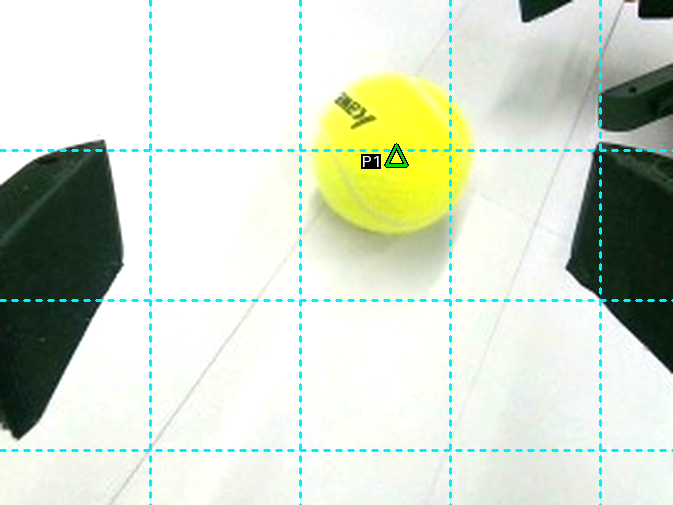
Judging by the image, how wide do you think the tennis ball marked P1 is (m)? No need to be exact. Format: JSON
{"result_m": 0.06}
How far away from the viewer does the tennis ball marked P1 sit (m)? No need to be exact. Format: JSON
{"result_m": 0.20}
